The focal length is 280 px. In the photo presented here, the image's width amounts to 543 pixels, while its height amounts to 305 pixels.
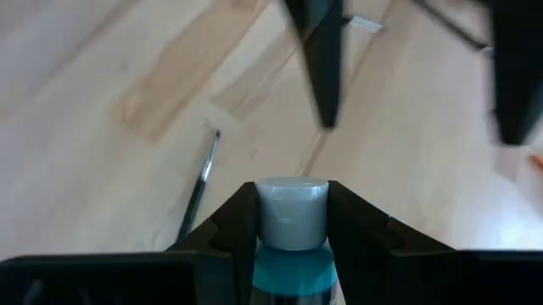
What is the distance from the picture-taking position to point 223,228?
69mm

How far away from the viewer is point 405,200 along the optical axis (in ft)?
0.678

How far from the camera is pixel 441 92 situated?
0.255m

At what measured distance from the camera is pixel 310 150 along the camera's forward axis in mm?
207

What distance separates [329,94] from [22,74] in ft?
0.693

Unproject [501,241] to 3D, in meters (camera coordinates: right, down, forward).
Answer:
(0.176, 0.070, 0.209)

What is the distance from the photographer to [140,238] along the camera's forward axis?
16.3 centimetres

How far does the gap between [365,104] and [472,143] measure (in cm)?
10.2

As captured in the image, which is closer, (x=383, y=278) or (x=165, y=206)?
(x=383, y=278)

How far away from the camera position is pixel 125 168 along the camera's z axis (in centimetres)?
17.7

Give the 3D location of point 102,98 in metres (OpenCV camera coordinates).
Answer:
(-0.117, -0.036, 0.191)

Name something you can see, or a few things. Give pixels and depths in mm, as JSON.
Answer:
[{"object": "teal paint bottle", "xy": [290, 246], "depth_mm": 87}]

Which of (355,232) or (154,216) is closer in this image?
(355,232)

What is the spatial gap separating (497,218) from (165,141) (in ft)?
0.855

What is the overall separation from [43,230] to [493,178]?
12.83 inches

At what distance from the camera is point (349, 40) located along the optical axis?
0.847 ft

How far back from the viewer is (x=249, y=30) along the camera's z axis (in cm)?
23.9

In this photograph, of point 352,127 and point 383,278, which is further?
point 352,127
